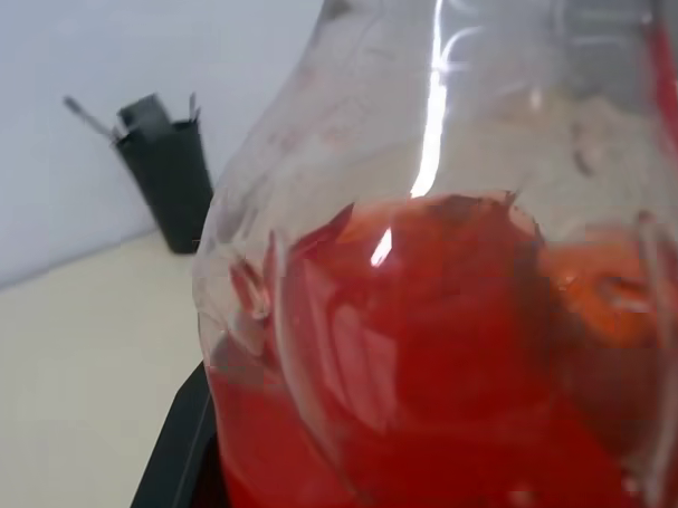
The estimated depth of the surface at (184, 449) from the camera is 6 cm.
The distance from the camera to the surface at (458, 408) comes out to 9 cm.
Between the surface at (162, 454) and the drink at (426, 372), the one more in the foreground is the surface at (162, 454).
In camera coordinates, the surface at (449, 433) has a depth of 8 cm.
